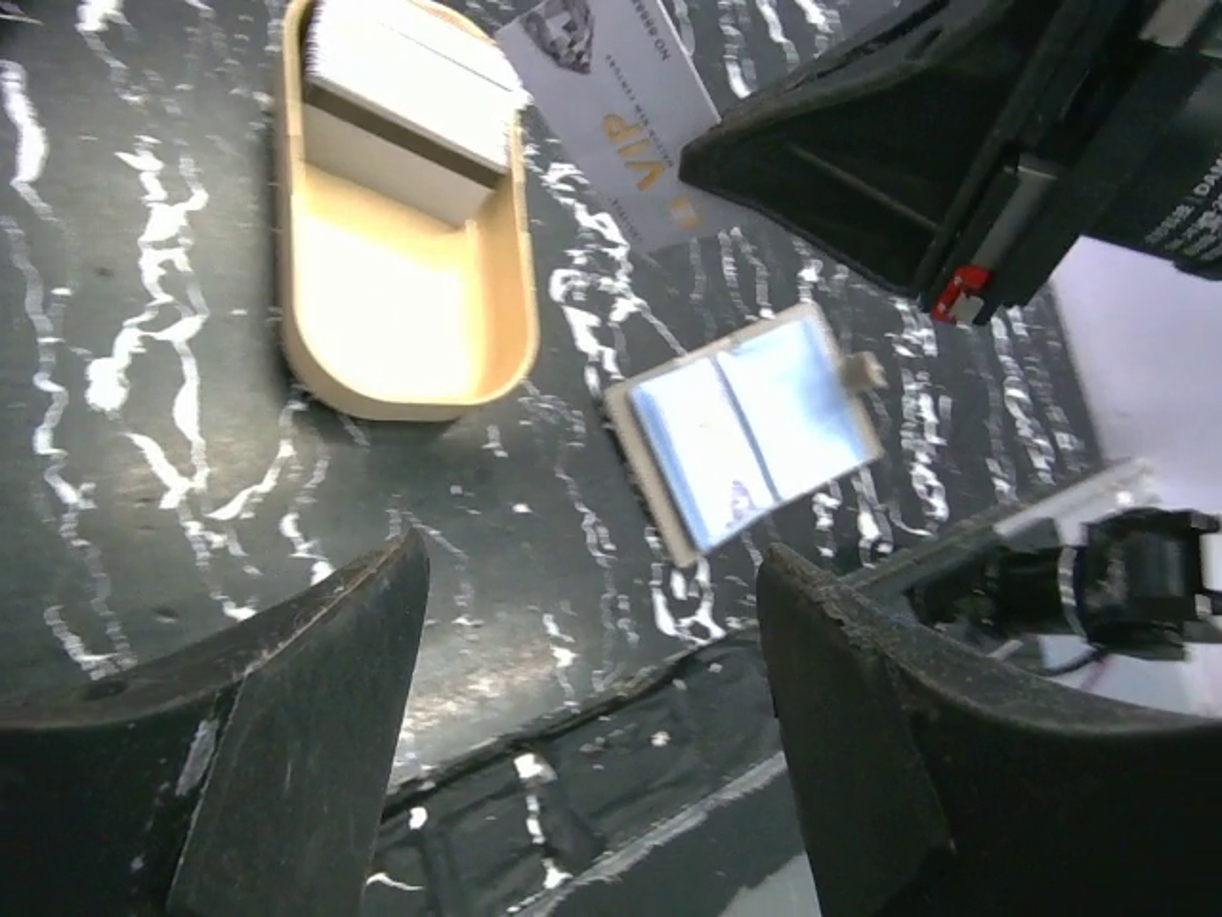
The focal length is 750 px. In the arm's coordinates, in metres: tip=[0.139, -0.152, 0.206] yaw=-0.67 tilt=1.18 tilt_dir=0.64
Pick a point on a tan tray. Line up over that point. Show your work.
Tan tray: pixel (409, 310)
Spot straight below the gripper: (347, 600)
Error right in the image ~ 0.017 m
Error up in the image ~ 0.132 m
Image right, in the arm's axes = (cos(yaw), sin(yaw)) = (cos(-0.67), sin(-0.67)) = (0.784, -0.621)
Image up, in the arm's axes = (-sin(yaw), cos(yaw)) = (0.621, 0.784)
Move = error right * image right + error up * image up = 0.017 * (0.784, -0.621) + 0.132 * (0.621, 0.784) = (0.095, 0.093) m
Goal = tip + move = (0.139, -0.152) + (0.095, 0.093) = (0.234, -0.059) m
Length of the move = sqrt(0.095**2 + 0.093**2) = 0.133 m
Already lined up (within 0.02 m)? 0.133 >= 0.02, so no
